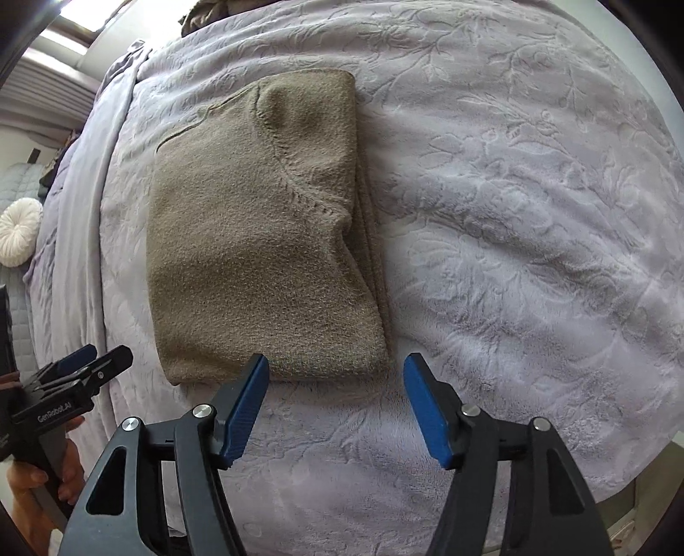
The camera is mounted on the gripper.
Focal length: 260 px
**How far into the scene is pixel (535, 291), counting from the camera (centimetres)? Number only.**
12.2

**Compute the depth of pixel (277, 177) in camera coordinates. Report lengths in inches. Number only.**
6.3

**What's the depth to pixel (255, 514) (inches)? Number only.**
6.7

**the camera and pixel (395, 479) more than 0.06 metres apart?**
yes

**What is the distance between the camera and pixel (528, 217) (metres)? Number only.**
0.125

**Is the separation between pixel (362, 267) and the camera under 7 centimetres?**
no

